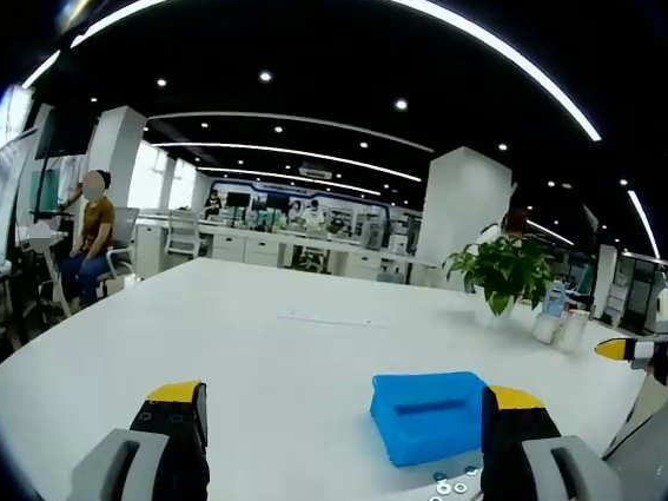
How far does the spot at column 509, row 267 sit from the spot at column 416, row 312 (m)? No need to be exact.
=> About 0.34m.
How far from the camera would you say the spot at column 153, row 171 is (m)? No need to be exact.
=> Roughly 4.25m from the viewpoint.
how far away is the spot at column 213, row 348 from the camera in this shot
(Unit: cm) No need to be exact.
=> The spot at column 213, row 348 sits about 36cm away.
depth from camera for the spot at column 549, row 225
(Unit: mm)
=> 3553mm from the camera.
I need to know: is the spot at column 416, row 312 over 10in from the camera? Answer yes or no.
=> Yes
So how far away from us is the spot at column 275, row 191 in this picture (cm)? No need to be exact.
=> That's 520cm.
